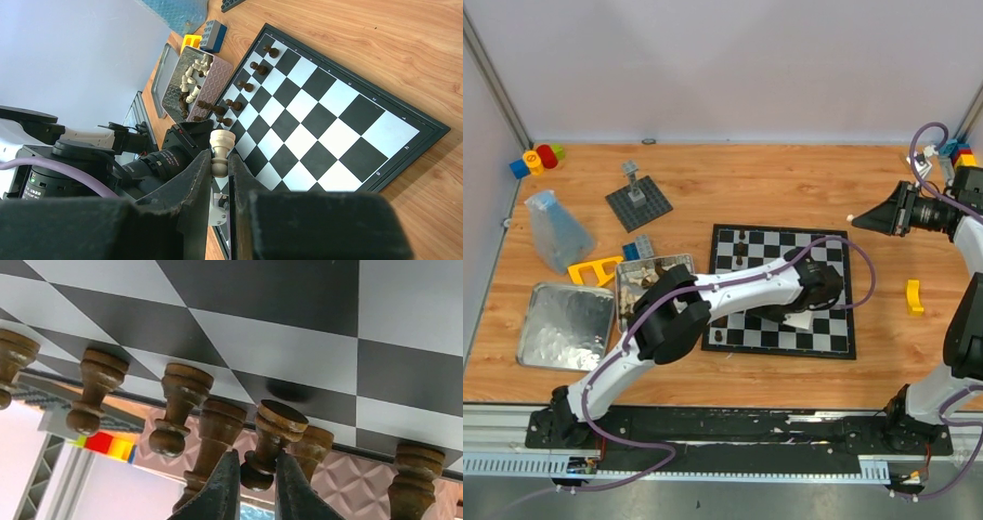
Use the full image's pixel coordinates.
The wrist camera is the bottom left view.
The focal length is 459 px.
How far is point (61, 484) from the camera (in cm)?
79.8
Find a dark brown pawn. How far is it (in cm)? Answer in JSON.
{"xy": [273, 438], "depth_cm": 13.7}
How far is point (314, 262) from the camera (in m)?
0.07
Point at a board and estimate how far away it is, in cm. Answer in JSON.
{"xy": [462, 284], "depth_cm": 6.1}
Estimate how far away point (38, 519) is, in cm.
77.5
